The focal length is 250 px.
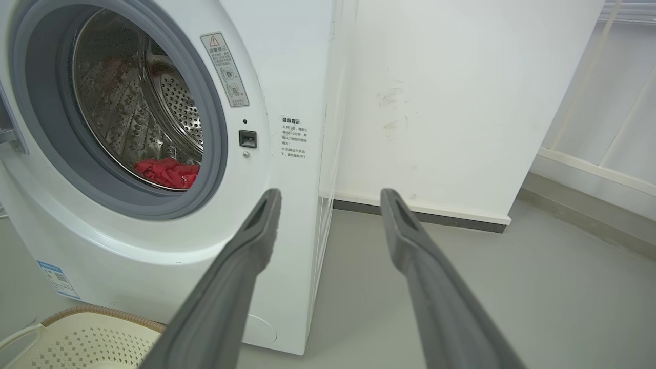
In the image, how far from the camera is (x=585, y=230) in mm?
1058

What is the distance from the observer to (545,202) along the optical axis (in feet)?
3.905

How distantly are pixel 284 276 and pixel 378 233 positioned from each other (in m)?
0.603

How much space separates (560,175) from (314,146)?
64.45 inches

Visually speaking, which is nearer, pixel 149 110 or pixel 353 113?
pixel 149 110

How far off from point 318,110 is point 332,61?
0.178ft

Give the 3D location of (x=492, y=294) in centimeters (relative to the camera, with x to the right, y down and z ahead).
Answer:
(49.1, 33.8, 73.6)

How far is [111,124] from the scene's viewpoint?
53.9cm

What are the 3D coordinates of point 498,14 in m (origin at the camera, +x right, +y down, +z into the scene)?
(0.495, -0.481, 0.708)

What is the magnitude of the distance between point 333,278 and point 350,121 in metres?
0.523

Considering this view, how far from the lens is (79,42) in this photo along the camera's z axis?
1.295 feet

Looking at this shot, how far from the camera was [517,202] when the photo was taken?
1247 mm

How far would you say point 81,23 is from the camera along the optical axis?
0.364 m

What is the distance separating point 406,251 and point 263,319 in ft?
1.613

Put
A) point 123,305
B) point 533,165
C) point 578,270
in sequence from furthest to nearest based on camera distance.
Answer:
point 533,165
point 578,270
point 123,305

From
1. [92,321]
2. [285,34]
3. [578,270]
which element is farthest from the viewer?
[578,270]

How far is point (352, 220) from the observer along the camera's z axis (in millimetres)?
1026

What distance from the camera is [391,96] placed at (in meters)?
0.852

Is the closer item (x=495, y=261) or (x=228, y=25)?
(x=228, y=25)

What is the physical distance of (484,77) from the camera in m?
0.785

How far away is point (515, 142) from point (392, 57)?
516 mm

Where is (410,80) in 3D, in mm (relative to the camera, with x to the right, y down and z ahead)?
(273, -329, 822)

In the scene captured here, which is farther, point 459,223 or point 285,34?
point 459,223
